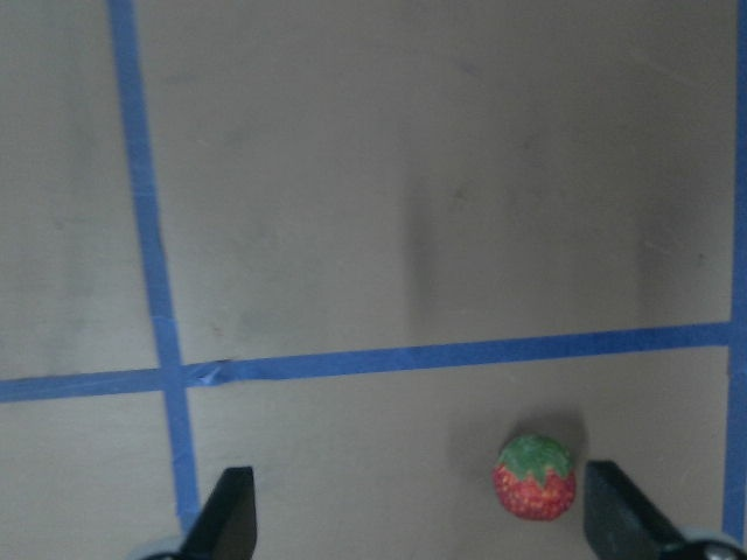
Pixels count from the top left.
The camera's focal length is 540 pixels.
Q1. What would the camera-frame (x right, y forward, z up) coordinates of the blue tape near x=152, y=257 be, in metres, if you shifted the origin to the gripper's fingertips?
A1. -0.102, 0.057, 0.068

